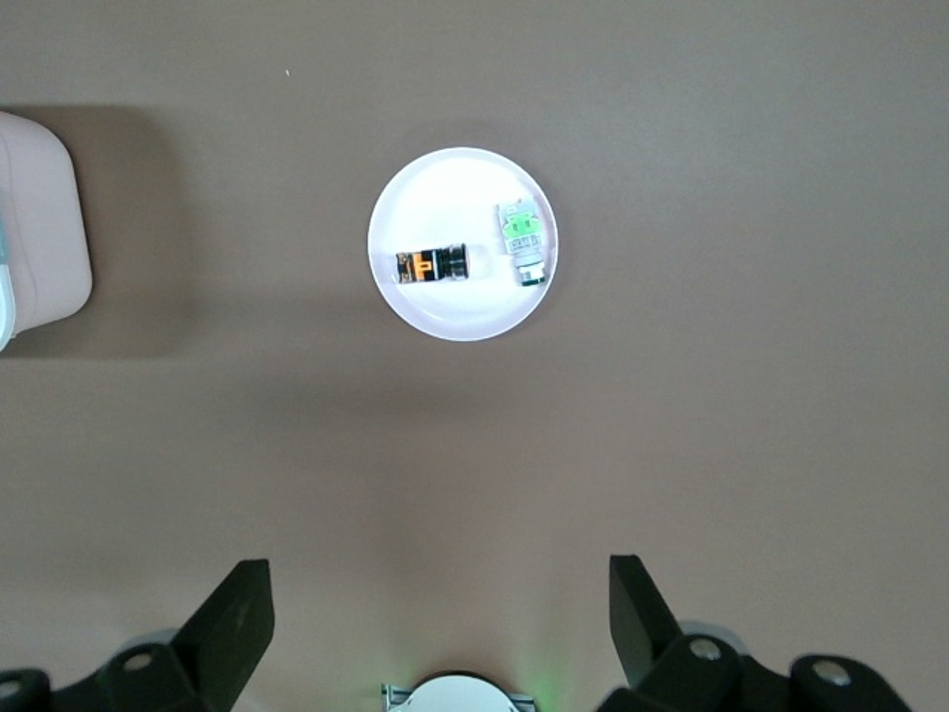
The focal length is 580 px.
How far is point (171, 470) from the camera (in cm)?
65.6
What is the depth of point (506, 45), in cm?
52.4
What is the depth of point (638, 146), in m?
0.536
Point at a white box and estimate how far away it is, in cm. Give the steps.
Position in the image: (45, 260)
Edge pixels: (45, 128), (45, 322)
Size in pixels = 322 - 128 = 194 px
Actual size ~ 18.5 cm
Depth = focal length * actual size / size in pixels = 580 * 18.5 / 194 = 55.3 cm
